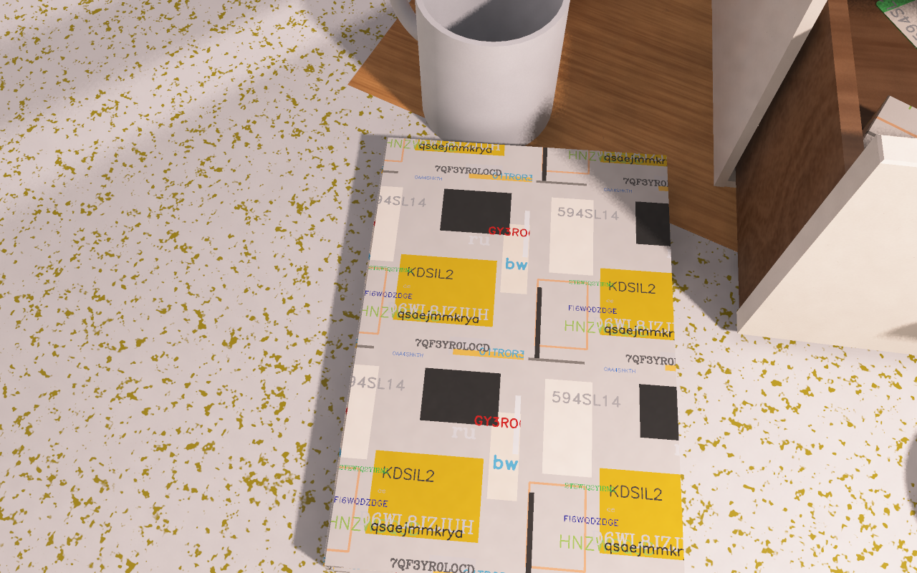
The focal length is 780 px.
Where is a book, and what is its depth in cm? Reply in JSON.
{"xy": [513, 368], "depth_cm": 36.9}
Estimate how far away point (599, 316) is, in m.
0.381
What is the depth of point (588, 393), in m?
0.364
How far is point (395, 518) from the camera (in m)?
0.339
